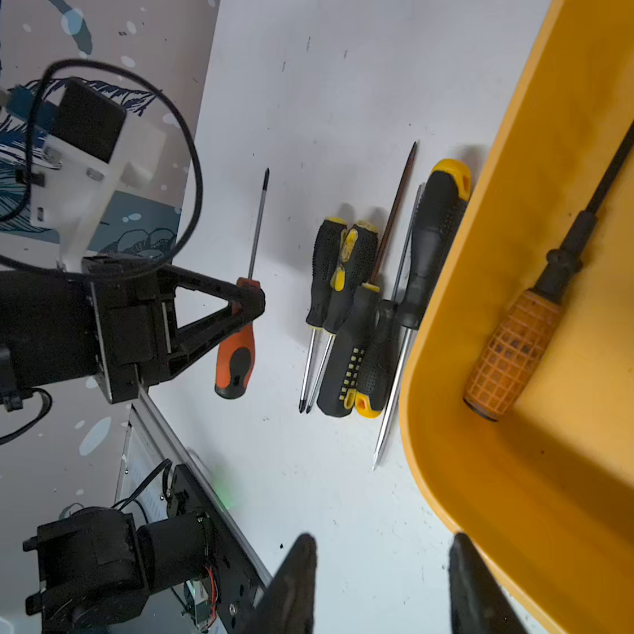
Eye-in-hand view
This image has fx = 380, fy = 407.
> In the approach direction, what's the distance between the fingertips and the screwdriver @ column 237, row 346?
16.9 cm
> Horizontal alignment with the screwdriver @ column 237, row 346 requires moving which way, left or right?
Left
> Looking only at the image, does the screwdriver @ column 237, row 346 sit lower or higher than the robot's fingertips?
Higher
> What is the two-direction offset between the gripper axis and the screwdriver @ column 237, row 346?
Left 9.7 cm, down 3.6 cm
